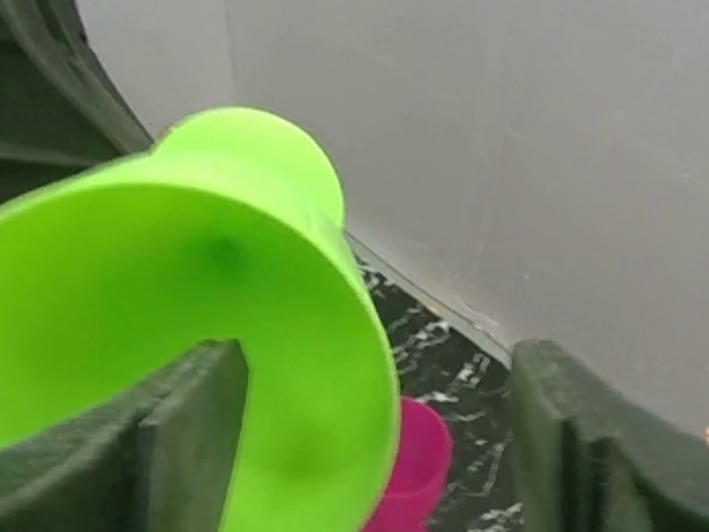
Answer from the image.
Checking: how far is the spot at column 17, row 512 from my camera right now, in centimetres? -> Around 7 cm.
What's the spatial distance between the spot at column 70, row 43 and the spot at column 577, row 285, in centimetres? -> Around 56 cm.
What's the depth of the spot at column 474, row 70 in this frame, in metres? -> Around 0.71 m.
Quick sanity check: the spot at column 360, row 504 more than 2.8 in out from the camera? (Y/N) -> Y.
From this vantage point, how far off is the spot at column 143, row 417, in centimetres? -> Around 10 cm.
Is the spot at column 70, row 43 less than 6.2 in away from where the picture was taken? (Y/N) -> N.
